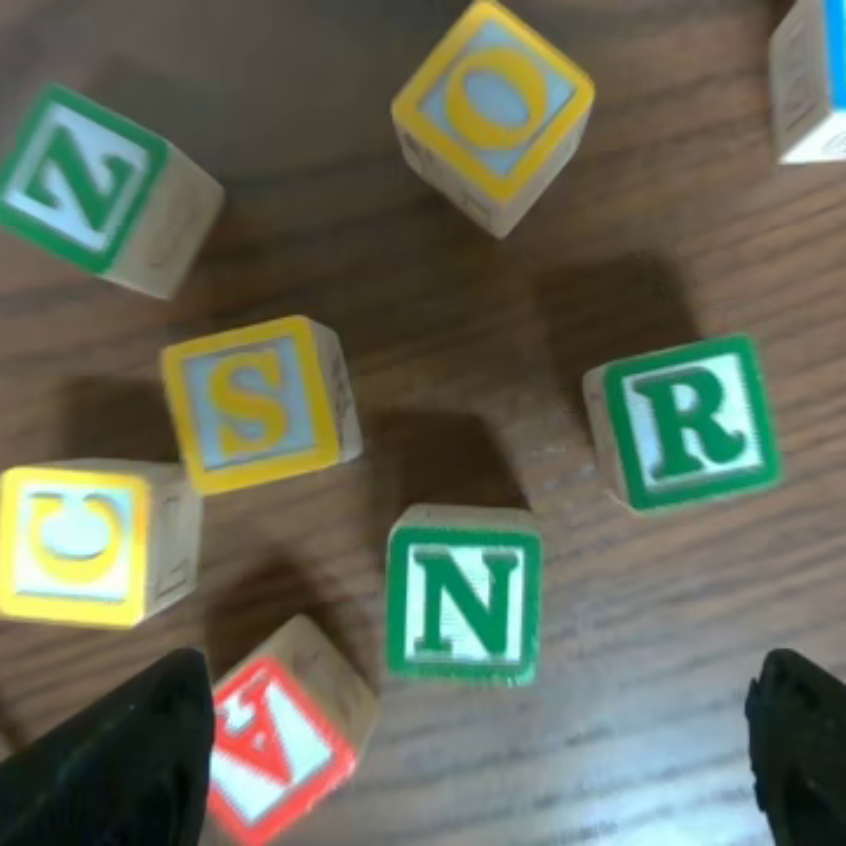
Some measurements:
Query: A tool is carried from the green-topped cube @ (680,407) straight over to the yellow-topped cube @ (497,97). Does it head right or left in the picture? Return JSON.
Result: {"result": "left"}
Query: If the gripper moved right, as seen from its wrist camera, would that carry it toward the green-topped cube @ (680,407)? Return JSON.
Result: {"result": "yes"}
Query: In a mirrored, selfie-style preview of this shot, which way from the yellow-edged cube @ (257,377) is the yellow-topped cube @ (497,97): left or right? Return JSON.
Result: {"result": "left"}
Query: To look directly at the yellow-edged cube @ (257,377), should a person sharing the camera's viewpoint turn left or right? Return JSON.
Result: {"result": "left"}
